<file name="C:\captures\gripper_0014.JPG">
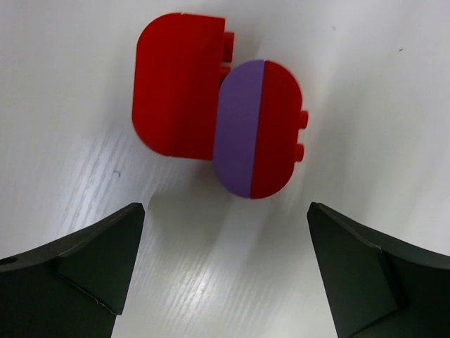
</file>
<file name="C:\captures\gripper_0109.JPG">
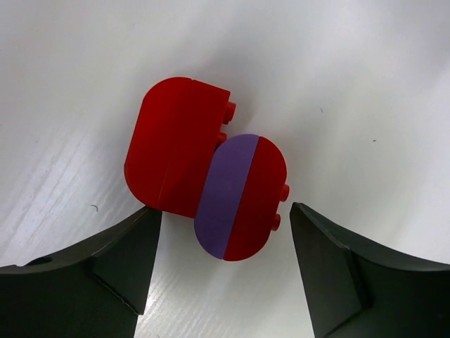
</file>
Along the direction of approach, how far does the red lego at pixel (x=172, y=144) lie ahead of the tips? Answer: 13 mm.
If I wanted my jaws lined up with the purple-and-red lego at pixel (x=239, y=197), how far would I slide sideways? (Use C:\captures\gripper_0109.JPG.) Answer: Right by 7 mm.
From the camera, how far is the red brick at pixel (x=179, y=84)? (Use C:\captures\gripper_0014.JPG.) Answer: 123 mm.
